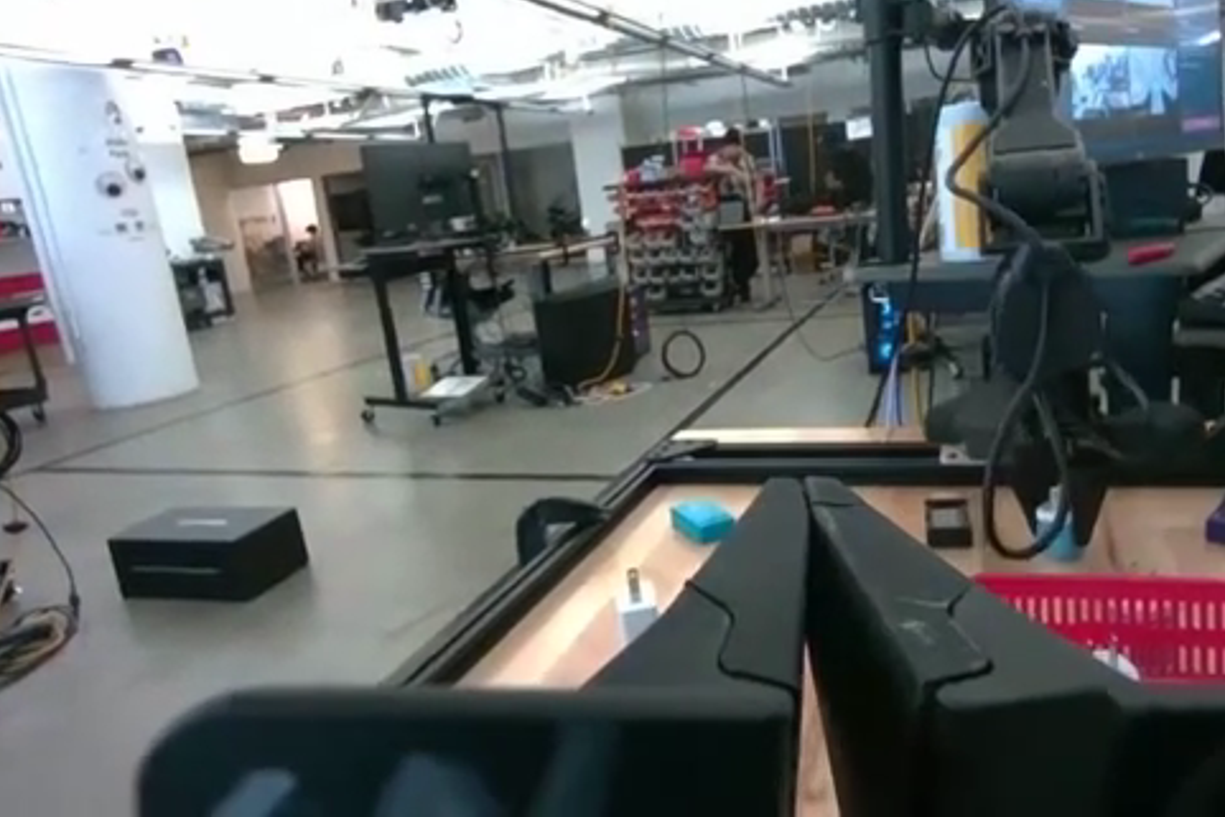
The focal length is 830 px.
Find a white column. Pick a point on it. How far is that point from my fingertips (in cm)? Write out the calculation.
Where the fingertips would meet: at (804, 510), depth ≈ 11.0 cm
White column: at (62, 105), depth ≈ 439.7 cm
Ahead = object depth − fingertip depth = 439.7 − 11.0 = 428.7 cm
Right of the fingertips ≈ -360.0 cm
Down from the fingertips ≈ -142.6 cm
Straight-line distance = √(ahead² + right² + down²) = √(428.7² + (-360.0)² + (-142.6)²) = 577.7 cm
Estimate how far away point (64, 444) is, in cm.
431.1
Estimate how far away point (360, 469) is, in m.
3.595
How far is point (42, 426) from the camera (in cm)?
471.1
